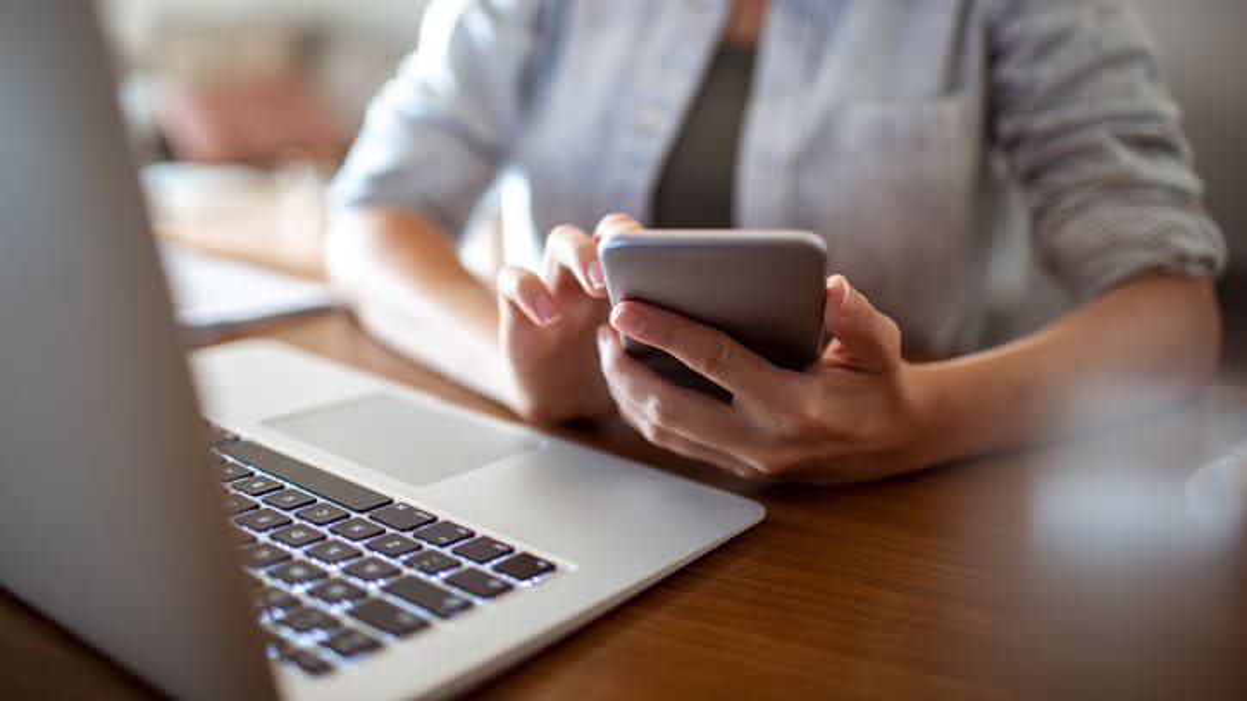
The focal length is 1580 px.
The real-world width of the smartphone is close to 77 millimetres.
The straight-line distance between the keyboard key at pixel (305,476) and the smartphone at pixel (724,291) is 174 millimetres.
